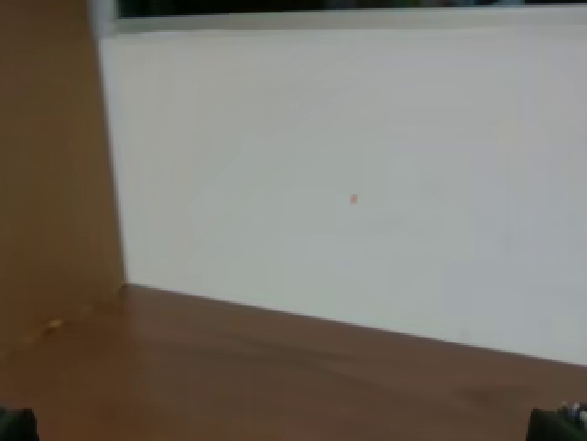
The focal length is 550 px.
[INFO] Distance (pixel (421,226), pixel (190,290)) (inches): 14
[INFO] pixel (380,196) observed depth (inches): 25
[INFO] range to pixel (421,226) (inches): 25
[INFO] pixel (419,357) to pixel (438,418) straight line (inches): 4
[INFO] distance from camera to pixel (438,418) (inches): 21
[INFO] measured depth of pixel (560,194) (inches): 23
